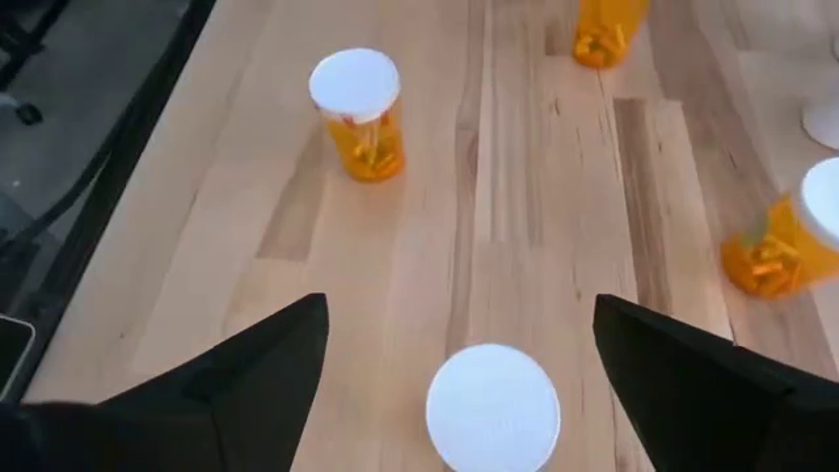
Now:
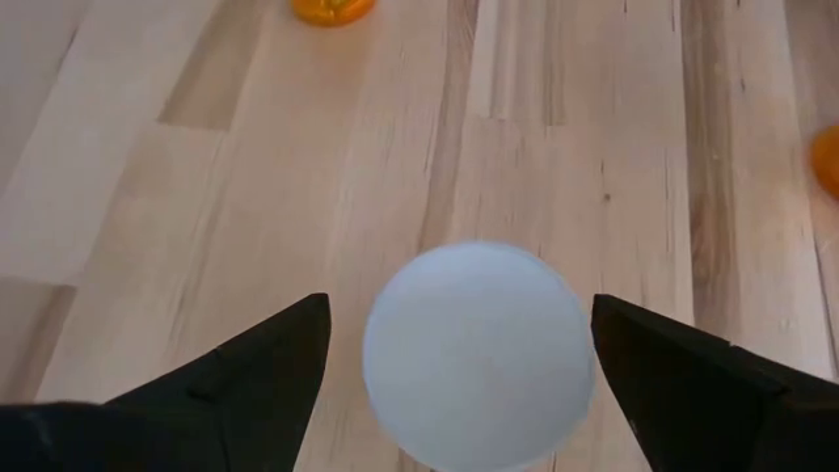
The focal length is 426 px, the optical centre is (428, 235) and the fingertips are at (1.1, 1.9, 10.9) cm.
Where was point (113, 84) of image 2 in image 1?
[223, 230]
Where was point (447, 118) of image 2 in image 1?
[461, 244]
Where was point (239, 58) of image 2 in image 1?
[310, 208]
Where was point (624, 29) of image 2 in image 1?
[582, 171]
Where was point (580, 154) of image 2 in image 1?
[557, 266]
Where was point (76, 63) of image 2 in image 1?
[199, 215]
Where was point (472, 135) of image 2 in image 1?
[479, 256]
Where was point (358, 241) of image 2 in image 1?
[405, 334]
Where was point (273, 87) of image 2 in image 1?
[335, 229]
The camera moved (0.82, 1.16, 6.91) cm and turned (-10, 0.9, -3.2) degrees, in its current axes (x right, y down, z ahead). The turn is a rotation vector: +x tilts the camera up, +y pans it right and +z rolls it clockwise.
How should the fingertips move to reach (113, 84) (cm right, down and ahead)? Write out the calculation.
Match in image 1: (223, 230)
Lens distortion: small
With the camera's turn undone = (223, 230) rotated by (10, -0.9, 3.2) degrees = (213, 142)
Parallax in x = 213 - 113 = 100 px
Pixels from centre = 213 - 428 = -215 px
Depth = (focal length × move right - pixels from centre × move ahead) / parallax = (426 × 0.82 - (-215) × 6.91) / 100 = (349.32 - (-1485.65)) / 100 = 1834.97 / 100 = 18.3 cm
Right of the camera ≈ -13.7 cm
Down from the camera ≈ -6.6 cm
Offset = (right, down, depth) - fingertips = (-13.7, -6.6, 18.3) - (1.1, 1.9, 10.9) = (-14.8, -8.5, 7.4) cm
Between the fingers? no
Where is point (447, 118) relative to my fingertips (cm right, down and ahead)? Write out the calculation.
Match in image 1: (461, 244)
Lens distortion: small
With the camera's turn undone = (461, 244) rotated by (10, -0.9, 3.2) degrees = (456, 171)
Parallax in y = 171 - 118 = 53 px
Pixels from centre = 171 - 235 = -64 px
Depth = (focal length × move down - pixels from centre × move ahead) / parallax = (426 × 1.16 - (-64) × 6.91) / 53 = (494.16 - (-442.24)) / 53 = 936.4 / 53 = 17.7 cm
Right of the camera = (x - centre x) × depth / focal length = (447 - 428) × 17.7 / 426 = 0.8 cm
Down from the camera = (y - centre y) × depth / focal length = (118 - 235) × 17.7 / 426 = -4.9 cm
Offset = (right, down, depth) - fingertips = (0.8, -4.9, 17.7) - (1.1, 1.9, 10.9) = (-0.3, -6.8, 6.8) cm
Between the fingers? no
